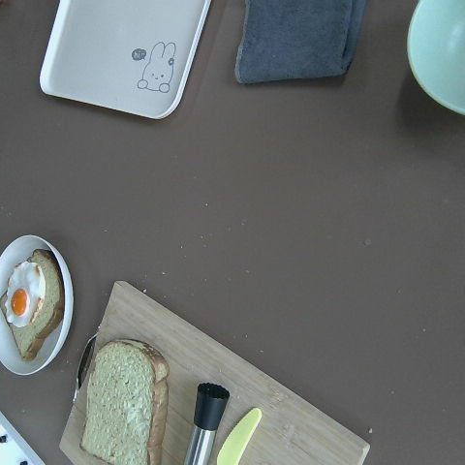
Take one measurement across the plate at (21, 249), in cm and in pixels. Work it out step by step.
True size ≈ 19.8 cm
Edge pixels: (24, 374), (34, 235)
Apparent size = √((34 - 24)² + (374 - 235)²) = 139 px
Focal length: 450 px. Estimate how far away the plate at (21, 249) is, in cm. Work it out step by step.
Depth = focal length · true size / apparent size = 450 · 19.8 / 139 = 64.1 cm
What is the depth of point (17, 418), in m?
0.671
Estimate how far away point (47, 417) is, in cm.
62.8
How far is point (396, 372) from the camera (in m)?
0.369
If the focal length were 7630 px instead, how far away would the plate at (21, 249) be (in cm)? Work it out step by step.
Depth = focal length · true size / apparent size = 7630 · 19.8 / 139 = 1086.9 cm
